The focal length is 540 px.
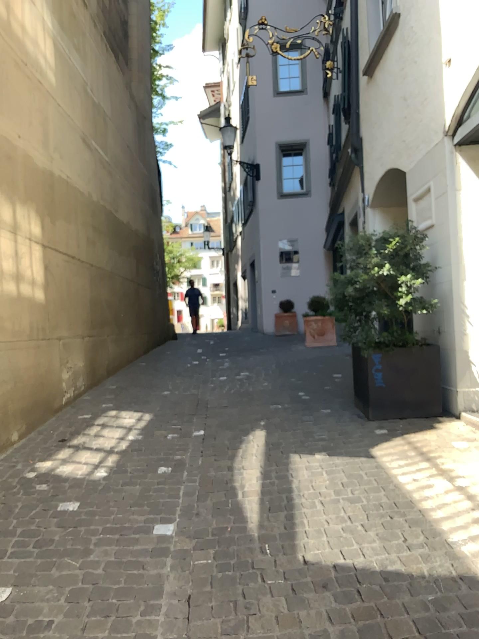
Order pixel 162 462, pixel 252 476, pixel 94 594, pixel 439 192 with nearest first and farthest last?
pixel 94 594, pixel 252 476, pixel 162 462, pixel 439 192

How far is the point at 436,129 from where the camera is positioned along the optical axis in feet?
15.5

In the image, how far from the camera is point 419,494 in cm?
299

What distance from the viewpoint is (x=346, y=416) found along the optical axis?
4562 mm

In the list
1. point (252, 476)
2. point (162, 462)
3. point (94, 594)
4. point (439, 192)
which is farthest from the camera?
point (439, 192)

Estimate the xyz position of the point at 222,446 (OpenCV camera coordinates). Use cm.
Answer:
(-14, 98, 408)

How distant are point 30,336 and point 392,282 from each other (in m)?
3.10

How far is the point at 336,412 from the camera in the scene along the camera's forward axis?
4734mm

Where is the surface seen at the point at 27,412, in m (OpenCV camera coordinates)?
(-1.78, 0.78, 4.47)

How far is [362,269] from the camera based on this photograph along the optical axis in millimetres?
4672

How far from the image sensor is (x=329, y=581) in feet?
7.41

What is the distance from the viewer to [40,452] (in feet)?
13.1

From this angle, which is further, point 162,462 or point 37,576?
point 162,462

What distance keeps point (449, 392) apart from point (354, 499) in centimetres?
217

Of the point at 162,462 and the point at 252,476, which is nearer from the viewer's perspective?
the point at 252,476

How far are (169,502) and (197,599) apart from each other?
38.3 inches

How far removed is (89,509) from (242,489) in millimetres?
896

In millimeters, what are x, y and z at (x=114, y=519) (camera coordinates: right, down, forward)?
(-688, 1102, 2934)

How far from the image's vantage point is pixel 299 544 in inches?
101

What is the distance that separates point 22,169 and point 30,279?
96 cm

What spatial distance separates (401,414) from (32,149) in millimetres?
4054

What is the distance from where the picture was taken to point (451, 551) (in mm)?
2410
